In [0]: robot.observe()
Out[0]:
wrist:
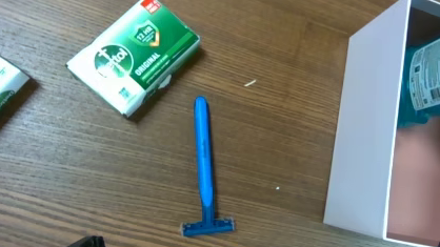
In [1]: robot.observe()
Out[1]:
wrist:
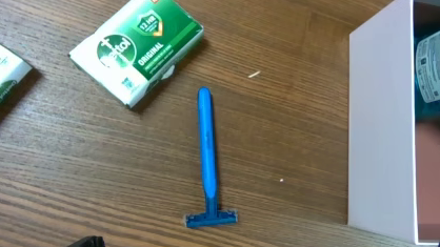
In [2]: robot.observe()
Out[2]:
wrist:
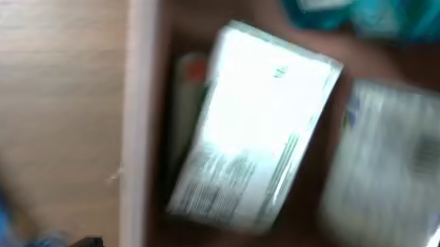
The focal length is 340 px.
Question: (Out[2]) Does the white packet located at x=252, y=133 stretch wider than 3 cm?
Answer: Yes

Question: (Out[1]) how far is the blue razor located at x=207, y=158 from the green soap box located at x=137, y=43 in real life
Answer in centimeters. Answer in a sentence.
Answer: The direct distance between the green soap box located at x=137, y=43 and the blue razor located at x=207, y=158 works out to 10.2 cm.

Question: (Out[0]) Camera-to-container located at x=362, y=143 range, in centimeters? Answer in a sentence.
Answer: Seen from the camera, the container located at x=362, y=143 lies at a depth of 27.9 cm.

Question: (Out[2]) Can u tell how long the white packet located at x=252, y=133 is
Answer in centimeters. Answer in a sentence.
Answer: The longest visible dimension of the white packet located at x=252, y=133 is 9.2 cm.

